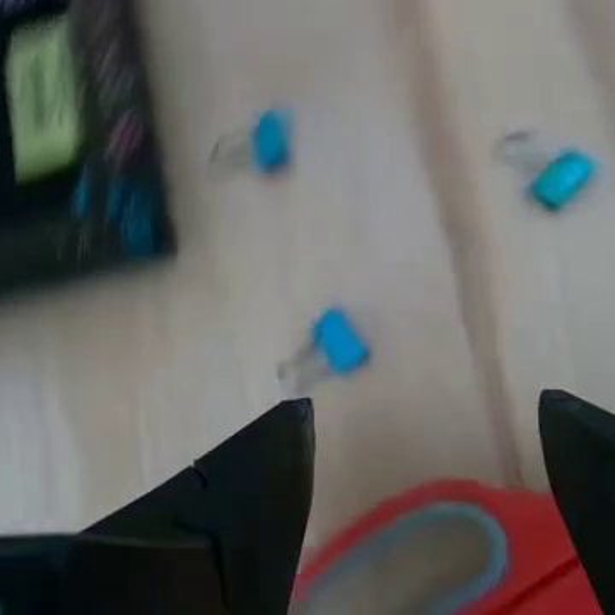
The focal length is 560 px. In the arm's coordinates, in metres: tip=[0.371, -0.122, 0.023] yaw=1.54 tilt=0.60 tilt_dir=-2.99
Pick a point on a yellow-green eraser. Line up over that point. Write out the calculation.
Yellow-green eraser: pixel (45, 94)
Where the gripper would land: (430, 419)
Offset right in the picture ≈ -0.122 m
Offset up in the picture ≈ 0.104 m
Picture right, in the arm's axes = (cos(yaw), sin(yaw)) = (cos(1.54), sin(1.54)) = (0.031, 1.000)
Picture up, in the arm's axes = (-sin(yaw), cos(yaw)) = (-1.000, 0.031)
Move = offset right * picture right + offset up * picture up = -0.122 * (0.031, 1.000) + 0.104 * (-1.000, 0.031) = (-0.108, -0.119) m
New position = tip + move = (0.371, -0.122) + (-0.108, -0.119) = (0.263, -0.241) m
Distance to move = sqrt((-0.108)^2 + (-0.119)^2) = 0.161 m
Lined up before moving (within 0.02 m)? 0.161 >= 0.02, so no
